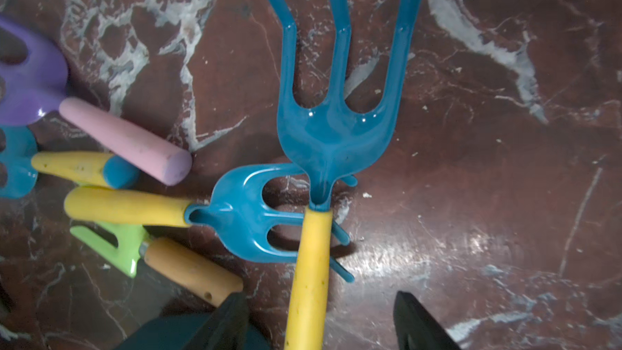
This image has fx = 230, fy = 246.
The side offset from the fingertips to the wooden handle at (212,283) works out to 0.08 m left.
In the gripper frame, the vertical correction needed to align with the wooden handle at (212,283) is 0.06 m down.
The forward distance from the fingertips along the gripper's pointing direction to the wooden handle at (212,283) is 0.05 m.
